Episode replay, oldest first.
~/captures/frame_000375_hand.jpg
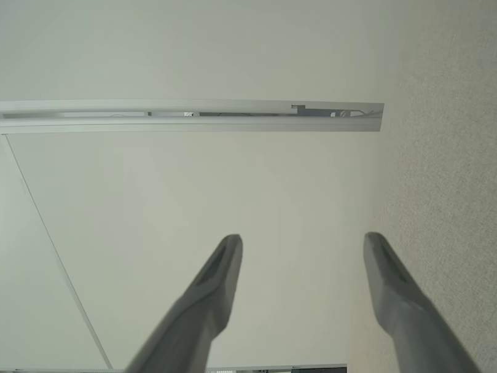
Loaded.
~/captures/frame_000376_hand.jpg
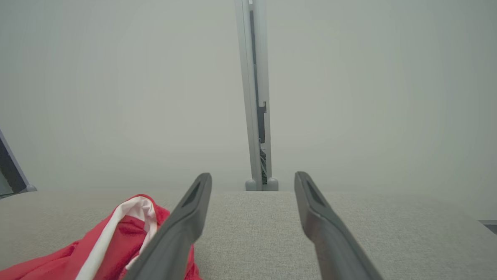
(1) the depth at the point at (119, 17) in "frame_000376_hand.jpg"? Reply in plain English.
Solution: 626 millimetres from the camera.
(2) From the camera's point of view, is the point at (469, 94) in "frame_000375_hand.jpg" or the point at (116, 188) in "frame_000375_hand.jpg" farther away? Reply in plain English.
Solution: The point at (116, 188) in "frame_000375_hand.jpg" is farther.
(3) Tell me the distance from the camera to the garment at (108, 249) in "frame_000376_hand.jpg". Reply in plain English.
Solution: 187 millimetres or so.
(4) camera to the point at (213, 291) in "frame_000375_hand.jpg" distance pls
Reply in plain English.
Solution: About 83 millimetres from the camera.
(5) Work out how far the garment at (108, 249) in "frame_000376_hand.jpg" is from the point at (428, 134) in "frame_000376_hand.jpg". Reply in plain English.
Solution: Approximately 796 millimetres.
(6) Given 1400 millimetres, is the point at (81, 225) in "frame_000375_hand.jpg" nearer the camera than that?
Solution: Yes.
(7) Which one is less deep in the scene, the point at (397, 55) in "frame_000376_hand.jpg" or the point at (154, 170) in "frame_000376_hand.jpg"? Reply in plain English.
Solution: The point at (397, 55) in "frame_000376_hand.jpg", it seems.
